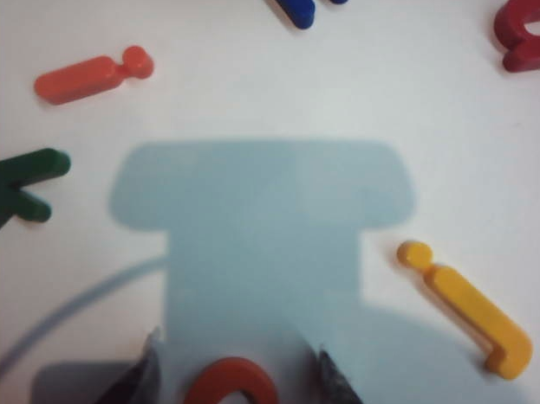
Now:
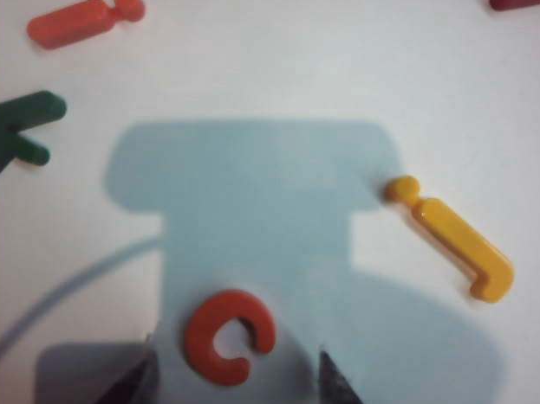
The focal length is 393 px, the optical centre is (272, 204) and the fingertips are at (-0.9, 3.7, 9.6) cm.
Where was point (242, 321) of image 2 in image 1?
[244, 395]
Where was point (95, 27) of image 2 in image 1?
[103, 83]
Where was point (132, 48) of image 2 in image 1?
[139, 104]
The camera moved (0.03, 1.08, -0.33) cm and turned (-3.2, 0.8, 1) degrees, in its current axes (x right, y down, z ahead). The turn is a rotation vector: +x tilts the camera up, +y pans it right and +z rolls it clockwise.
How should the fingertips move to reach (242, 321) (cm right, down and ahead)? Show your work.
Same point in image 1: (244, 395)
Lens distortion: small
With the camera's turn undone = (244, 395) rotated by (3.2, -0.8, -1) degrees = (242, 369)
Disparity in y = 369 - 321 = 48 px
Pixels from centre = 369 - 204 = 165 px
Depth = (focal length · move down - pixels from centre · move ahead) / disparity = (393 · 1.08 - 165 · (-0.33)) / 48 = (424.44 - (-54.45)) / 48 = 478.89 / 48 = 10.0 cm
Right of the camera = (x - centre x) · depth / focal length = (242 - 272) · 10.0 / 393 = -0.8 cm
Down from the camera = (y - centre y) · depth / focal length = (321 - 204) · 10.0 / 393 = 3.0 cm
From the fingertips = (right, down, depth) - fingertips = (-0.8, 3.0, 10.0) - (-0.9, 3.7, 9.6) = (0.1, -0.7, 0.4) cm
Is that point where the fingertips would close? maybe
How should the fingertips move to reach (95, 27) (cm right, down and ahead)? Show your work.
Same point in image 1: (103, 83)
Lens distortion: small
With the camera's turn undone = (103, 83) rotated by (3.2, -0.8, -1) degrees = (91, 61)
Disparity in y = 61 - 27 = 34 px
Pixels from centre = 61 - 204 = -143 px
Depth = (focal length · move down - pixels from centre · move ahead) / disparity = (393 · 1.08 - (-143) · (-0.33)) / 34 = (424.44 - 47.19) / 34 = 377.25 / 34 = 11.1 cm
Right of the camera = (x - centre x) · depth / focal length = (95 - 272) · 11.1 / 393 = -5.0 cm
Down from the camera = (y - centre y) · depth / focal length = (27 - 204) · 11.1 / 393 = -5.0 cm
From the fingertips = (right, down, depth) - fingertips = (-5.0, -5.0, 11.1) - (-0.9, 3.7, 9.6) = (-4.1, -8.7, 1.5) cm
Is that point where the fingertips would close? no
